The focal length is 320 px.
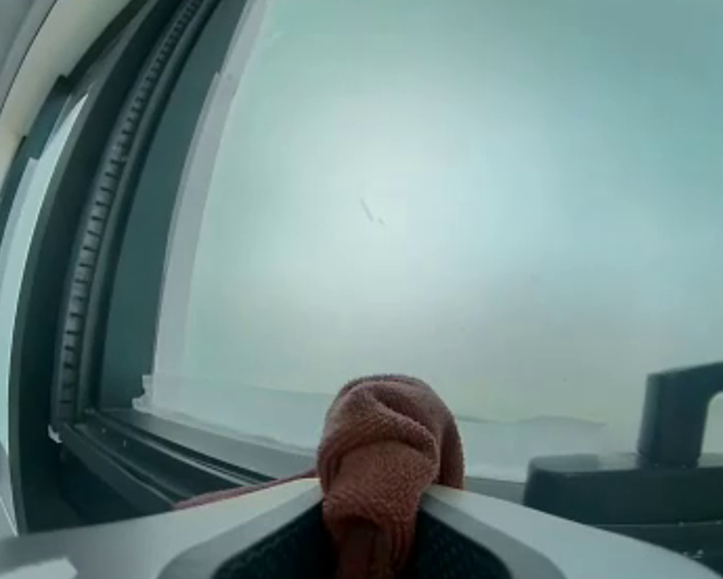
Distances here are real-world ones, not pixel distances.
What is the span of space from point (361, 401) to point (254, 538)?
0.159 feet

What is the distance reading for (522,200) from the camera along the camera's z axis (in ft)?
0.549

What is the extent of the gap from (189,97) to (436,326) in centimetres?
37.2

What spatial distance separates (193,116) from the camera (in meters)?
0.327

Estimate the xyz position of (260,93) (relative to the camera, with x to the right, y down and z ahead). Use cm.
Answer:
(-10.5, -20.7, 30.4)

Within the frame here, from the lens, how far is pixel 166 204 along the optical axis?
30.0 centimetres

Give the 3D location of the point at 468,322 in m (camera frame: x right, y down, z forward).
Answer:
(0.057, 0.017, 0.163)

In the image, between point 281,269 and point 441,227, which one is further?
point 281,269

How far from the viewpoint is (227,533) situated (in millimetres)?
56

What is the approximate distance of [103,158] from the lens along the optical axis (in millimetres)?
259

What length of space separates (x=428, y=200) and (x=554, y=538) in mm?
179

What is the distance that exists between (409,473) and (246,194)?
0.854 ft

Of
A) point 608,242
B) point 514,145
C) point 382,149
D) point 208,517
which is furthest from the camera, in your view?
point 382,149

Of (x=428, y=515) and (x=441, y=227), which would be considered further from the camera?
(x=441, y=227)

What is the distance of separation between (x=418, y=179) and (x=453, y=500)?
18.0 cm

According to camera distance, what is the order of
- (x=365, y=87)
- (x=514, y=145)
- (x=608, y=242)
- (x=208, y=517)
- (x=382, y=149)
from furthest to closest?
(x=365, y=87), (x=382, y=149), (x=514, y=145), (x=608, y=242), (x=208, y=517)

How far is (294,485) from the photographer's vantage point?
0.089 metres

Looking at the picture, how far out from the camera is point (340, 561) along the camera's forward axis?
68 millimetres

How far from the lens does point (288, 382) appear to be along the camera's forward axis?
20.2 cm

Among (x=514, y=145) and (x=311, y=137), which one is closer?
(x=514, y=145)

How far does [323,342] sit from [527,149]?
17.4 centimetres

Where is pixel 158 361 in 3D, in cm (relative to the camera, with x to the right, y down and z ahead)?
(-19.7, 6.5, 27.2)

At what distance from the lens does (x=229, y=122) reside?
315 millimetres
